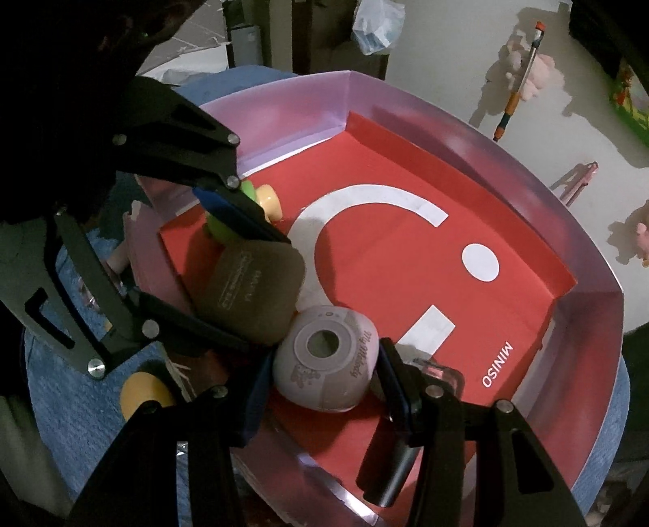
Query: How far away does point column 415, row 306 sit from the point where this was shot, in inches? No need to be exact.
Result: Roughly 6 in.
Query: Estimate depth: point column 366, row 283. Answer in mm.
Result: Roughly 150 mm.
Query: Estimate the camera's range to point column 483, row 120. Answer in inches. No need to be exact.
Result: Roughly 29 in.
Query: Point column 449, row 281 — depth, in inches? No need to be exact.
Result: Roughly 6 in.
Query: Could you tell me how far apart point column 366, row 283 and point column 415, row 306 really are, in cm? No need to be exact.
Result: Roughly 3 cm.
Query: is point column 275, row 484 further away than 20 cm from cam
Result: Nope.
